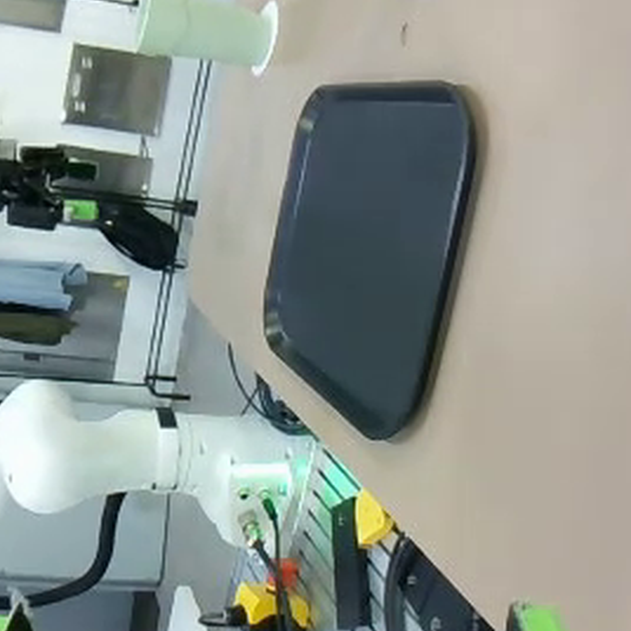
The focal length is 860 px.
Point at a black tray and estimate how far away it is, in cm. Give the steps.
Pixel: (382, 151)
Edges: (335, 407), (397, 84)
Apparent span = sqrt((397 - 335)**2 + (407 - 84)**2) = 329 px
Actual span ~ 26.5 cm
Depth = focal length * actual span / apparent span = 860 * 26.5 / 329 = 69.3 cm
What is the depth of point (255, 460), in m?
1.118
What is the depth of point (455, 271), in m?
0.558
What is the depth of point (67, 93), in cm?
413.0
